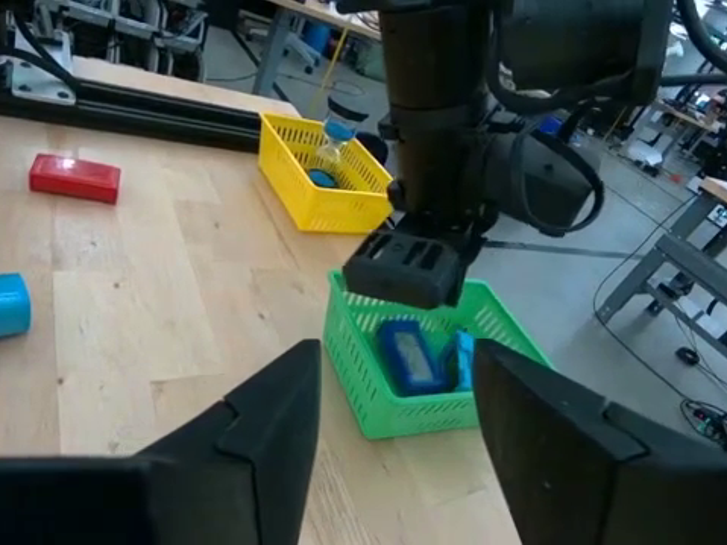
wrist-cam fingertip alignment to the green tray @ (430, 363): Right: 2.0 inches, down: 5.2 inches.
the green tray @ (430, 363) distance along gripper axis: 8.7 inches.
